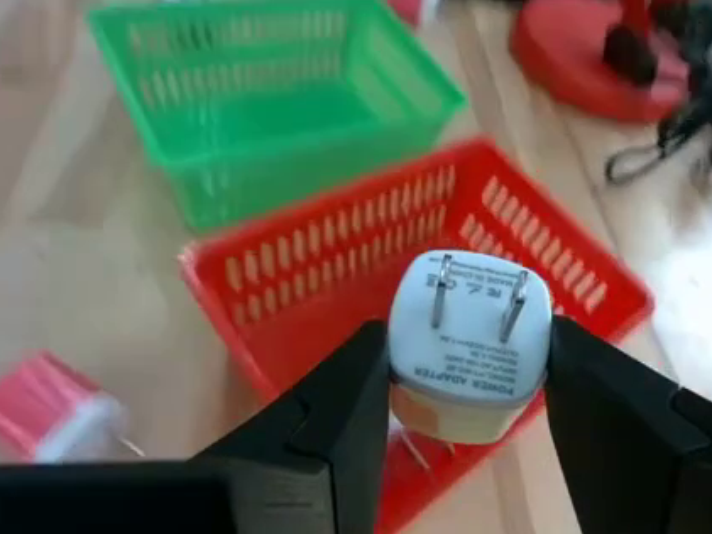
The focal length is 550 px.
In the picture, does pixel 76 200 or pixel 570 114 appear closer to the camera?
pixel 76 200

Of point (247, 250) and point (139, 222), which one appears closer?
point (247, 250)

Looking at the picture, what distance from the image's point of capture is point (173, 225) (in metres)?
0.268

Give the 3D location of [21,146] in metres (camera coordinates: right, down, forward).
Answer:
(-0.158, -0.058, 0.283)

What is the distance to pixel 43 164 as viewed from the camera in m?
0.278

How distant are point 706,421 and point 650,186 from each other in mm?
334

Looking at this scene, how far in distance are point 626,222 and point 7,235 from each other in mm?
322

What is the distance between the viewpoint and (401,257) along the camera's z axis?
273 mm

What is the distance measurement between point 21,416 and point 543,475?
0.188m

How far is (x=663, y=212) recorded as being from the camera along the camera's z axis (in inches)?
13.20

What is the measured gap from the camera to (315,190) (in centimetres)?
27.6

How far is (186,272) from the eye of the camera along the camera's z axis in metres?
0.189

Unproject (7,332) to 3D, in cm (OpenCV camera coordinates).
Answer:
(-13.1, 2.5, 22.8)

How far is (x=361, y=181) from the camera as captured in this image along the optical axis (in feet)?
0.739

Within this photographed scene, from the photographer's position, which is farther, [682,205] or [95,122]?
[682,205]

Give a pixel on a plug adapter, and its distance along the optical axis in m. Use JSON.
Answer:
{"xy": [462, 348], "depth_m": 0.098}

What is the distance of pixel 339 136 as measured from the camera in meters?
0.243

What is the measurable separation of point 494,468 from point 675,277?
173 mm
